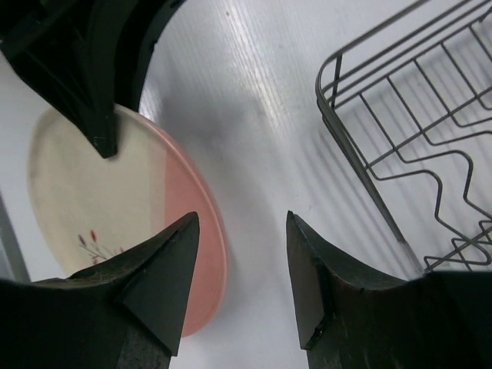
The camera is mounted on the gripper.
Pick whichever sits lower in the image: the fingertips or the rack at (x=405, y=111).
the fingertips
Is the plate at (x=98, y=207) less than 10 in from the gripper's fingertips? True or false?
true
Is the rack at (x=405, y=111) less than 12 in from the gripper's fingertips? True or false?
true
